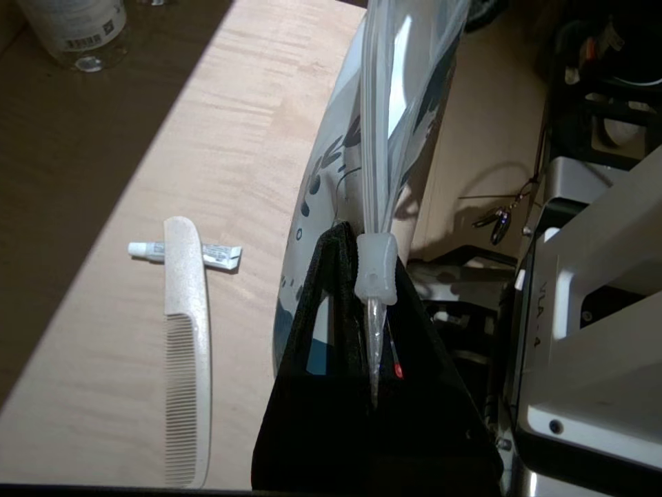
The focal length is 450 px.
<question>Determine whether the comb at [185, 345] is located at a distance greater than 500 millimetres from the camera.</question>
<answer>no</answer>
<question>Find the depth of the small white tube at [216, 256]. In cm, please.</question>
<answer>It's 29.5 centimetres away.</answer>
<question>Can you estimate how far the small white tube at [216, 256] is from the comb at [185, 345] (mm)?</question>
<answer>The distance is about 60 millimetres.</answer>
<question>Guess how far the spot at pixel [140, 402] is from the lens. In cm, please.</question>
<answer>Its depth is about 26.2 centimetres.</answer>
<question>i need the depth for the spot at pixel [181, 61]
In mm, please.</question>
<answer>It's roughly 370 millimetres from the lens.</answer>
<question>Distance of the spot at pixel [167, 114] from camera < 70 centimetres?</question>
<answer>yes</answer>
